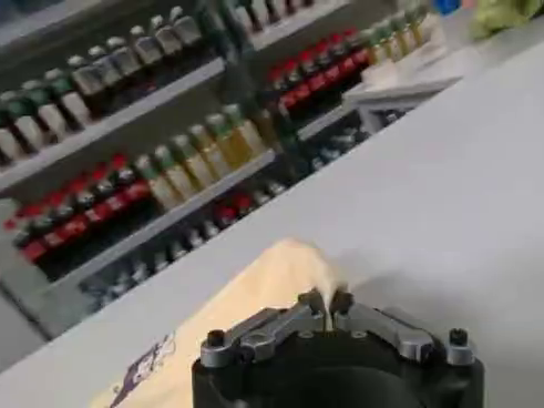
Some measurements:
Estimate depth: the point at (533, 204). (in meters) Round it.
0.27 m.
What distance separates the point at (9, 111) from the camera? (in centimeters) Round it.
118 cm.
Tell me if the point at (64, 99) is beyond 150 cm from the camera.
No.
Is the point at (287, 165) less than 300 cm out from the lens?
Yes.
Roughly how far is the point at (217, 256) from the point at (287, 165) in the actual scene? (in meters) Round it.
0.86 m.
